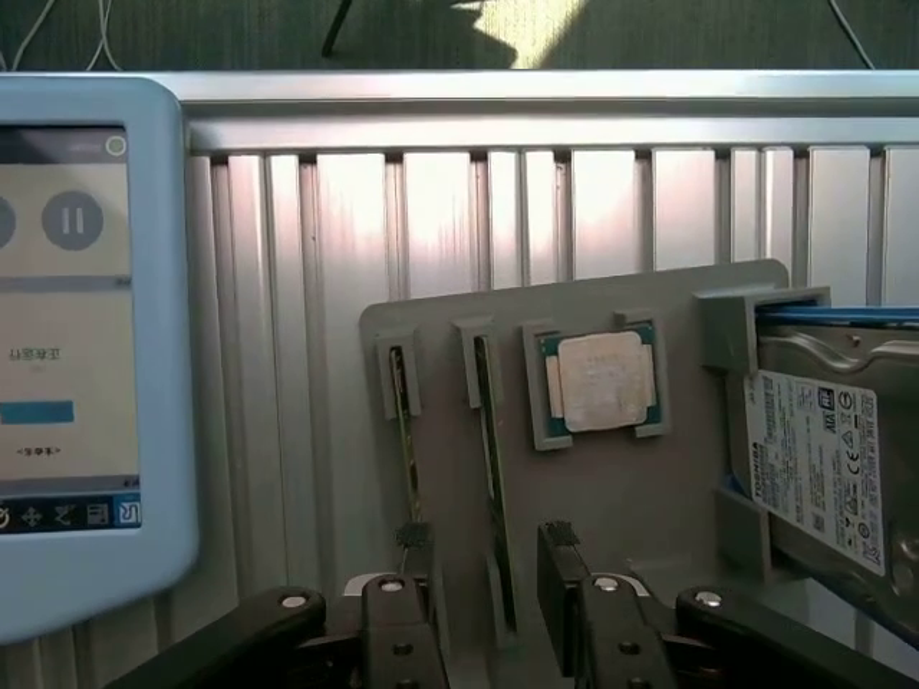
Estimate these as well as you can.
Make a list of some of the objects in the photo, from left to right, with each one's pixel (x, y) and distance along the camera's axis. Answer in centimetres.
- blue tablet device: [98, 508]; 23.0 cm
- gray plastic tray: [648, 501]; 27.4 cm

